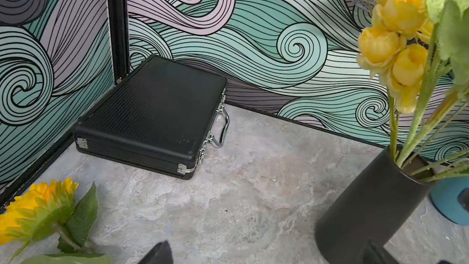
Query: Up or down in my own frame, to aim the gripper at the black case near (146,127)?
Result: down
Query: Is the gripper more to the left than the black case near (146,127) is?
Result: nope
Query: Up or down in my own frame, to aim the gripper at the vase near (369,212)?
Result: down
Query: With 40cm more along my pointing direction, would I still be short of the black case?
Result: nope
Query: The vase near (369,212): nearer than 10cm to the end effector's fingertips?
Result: nope
